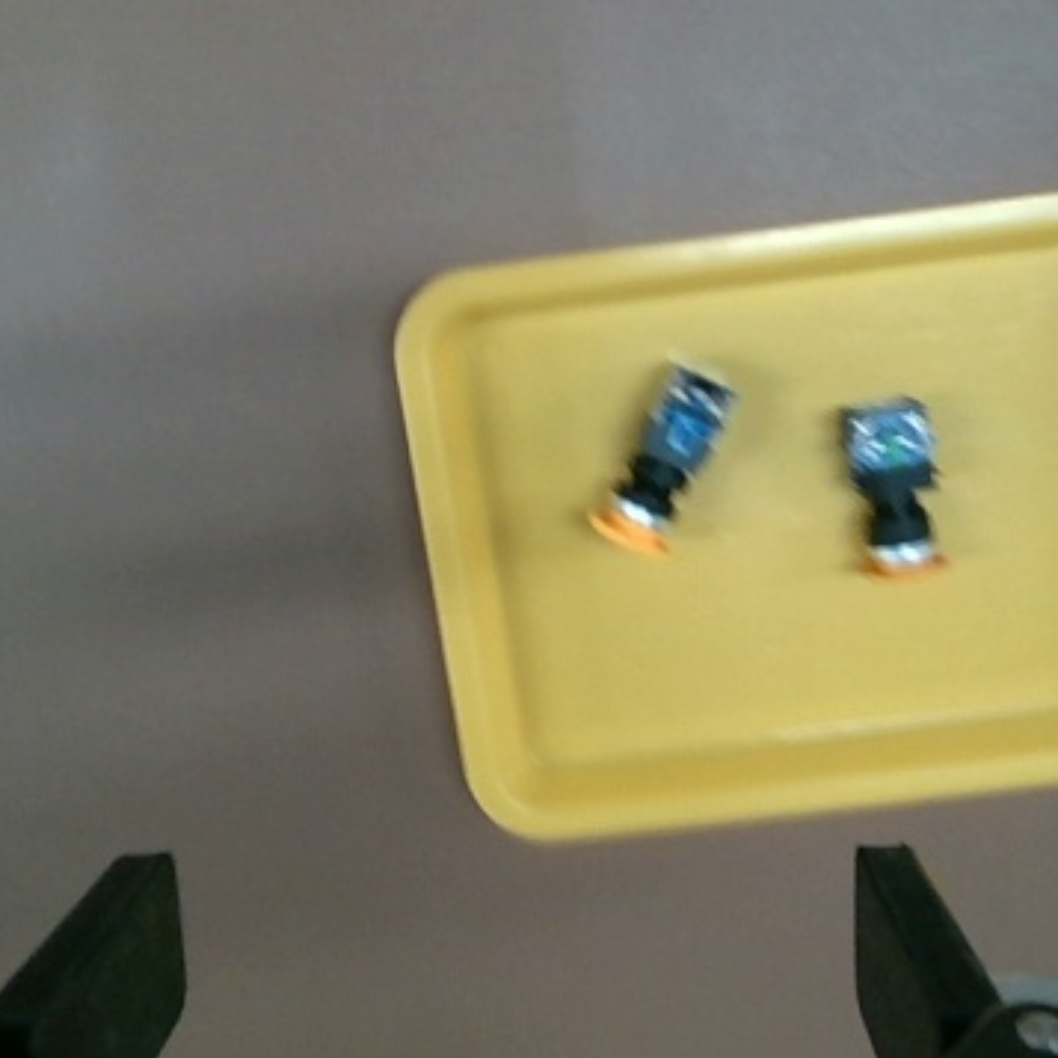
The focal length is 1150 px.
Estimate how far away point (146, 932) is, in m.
0.139
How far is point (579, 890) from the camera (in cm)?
57.0
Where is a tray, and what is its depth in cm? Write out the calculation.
Location: (822, 680)
Opposite edges: (782, 229), (852, 806)
Size in pixels = sqrt((852 - 782)^2 + (806 - 229)^2) = 581 px
Physical size: about 26.4 cm
Depth = focal length * physical size / size in pixels = 1150 * 26.4 / 581 = 52.3 cm
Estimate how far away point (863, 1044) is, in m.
0.585
